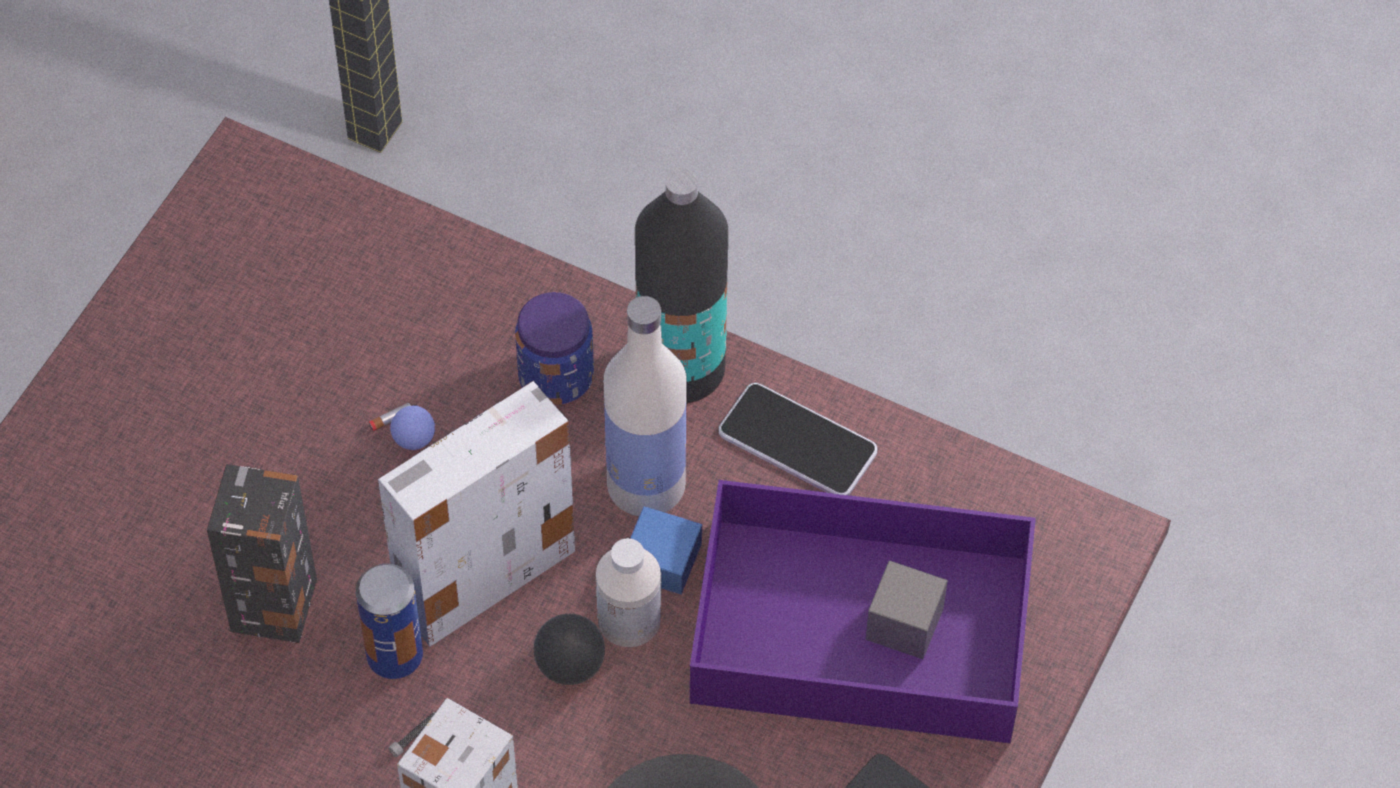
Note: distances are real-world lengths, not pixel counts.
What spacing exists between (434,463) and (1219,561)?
1.60m

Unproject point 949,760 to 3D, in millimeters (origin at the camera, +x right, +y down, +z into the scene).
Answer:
(230, 338, 3073)

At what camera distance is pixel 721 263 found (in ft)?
10.21

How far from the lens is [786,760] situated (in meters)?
3.07

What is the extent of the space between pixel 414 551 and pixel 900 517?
1.559 feet

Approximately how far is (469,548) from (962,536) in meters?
0.48

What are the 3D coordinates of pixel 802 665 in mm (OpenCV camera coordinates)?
(96, 254, 3122)

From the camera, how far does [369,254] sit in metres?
3.37

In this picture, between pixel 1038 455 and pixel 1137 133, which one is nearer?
pixel 1038 455

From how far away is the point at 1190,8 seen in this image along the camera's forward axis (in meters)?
4.76

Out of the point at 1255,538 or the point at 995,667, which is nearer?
the point at 995,667

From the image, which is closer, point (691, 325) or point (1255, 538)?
point (691, 325)

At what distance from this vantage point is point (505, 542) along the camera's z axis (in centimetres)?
308.0

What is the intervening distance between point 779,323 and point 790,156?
278 mm

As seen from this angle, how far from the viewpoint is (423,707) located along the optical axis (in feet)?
10.17

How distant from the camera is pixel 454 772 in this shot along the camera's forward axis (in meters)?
2.83

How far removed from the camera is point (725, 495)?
3160mm
